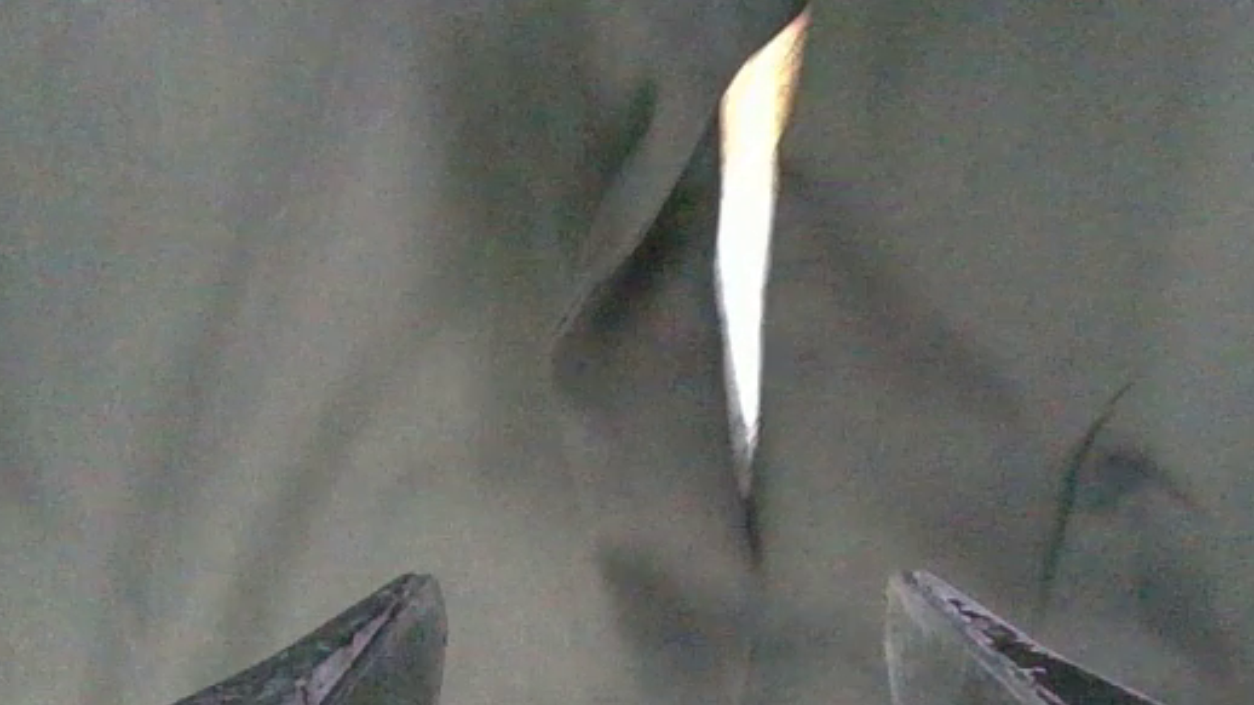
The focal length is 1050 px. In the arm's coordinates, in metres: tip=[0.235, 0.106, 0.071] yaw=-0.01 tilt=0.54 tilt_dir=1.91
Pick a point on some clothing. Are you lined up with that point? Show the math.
Clothing: at (192, 173)
Going straight down, the gripper lands at: (722, 465)
Offset right in the picture ~ -0.110 m
Offset up in the picture ~ 0.051 m
Picture right, in the arm's axes = (cos(yaw), sin(yaw)) = (cos(-0.01), sin(-0.01)) = (1.000, -0.010)
Picture up, in the arm's axes = (-sin(yaw), cos(yaw)) = (0.010, 1.000)
Move = offset right * picture right + offset up * picture up = -0.110 * (1.000, -0.010) + 0.051 * (0.010, 1.000) = (-0.109, 0.052) m
New position = tip + move = (0.235, 0.106) + (-0.109, 0.052) = (0.126, 0.158) m
Distance to move = sqrt((-0.109)**2 + 0.052**2) = 0.121 m
Lined up (within 0.02 m)? 0.121 >= 0.02, so no
